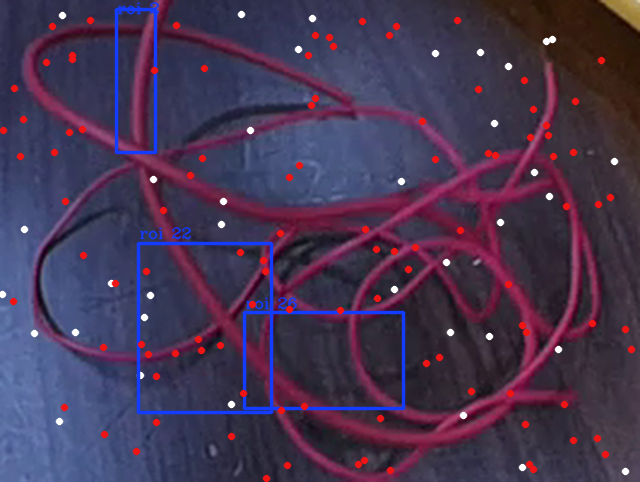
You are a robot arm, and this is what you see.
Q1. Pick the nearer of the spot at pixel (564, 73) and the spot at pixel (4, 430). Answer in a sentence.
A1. In this photo, of the spot at pixel (564, 73) and the spot at pixel (4, 430), the one closer to the camera is the spot at pixel (4, 430).

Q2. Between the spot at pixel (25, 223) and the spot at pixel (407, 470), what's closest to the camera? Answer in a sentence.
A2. Weighing the spot at pixel (25, 223) against the spot at pixel (407, 470) for camera distance, the nearer is the spot at pixel (407, 470).

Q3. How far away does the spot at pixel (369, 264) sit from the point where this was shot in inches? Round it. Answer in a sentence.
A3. The spot at pixel (369, 264) has a depth from the camera of 9 inches.

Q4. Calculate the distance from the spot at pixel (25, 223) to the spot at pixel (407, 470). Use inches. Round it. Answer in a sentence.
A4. The spot at pixel (25, 223) and the spot at pixel (407, 470) sit about 5 inches from each other.

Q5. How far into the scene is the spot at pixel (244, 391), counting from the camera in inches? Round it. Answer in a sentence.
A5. The camera sees the spot at pixel (244, 391) at a depth of 8 inches.

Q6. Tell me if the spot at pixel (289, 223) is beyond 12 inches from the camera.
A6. No.

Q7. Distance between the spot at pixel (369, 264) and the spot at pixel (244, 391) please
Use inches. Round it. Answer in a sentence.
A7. The actual distance between the spot at pixel (369, 264) and the spot at pixel (244, 391) is close to 2 inches.

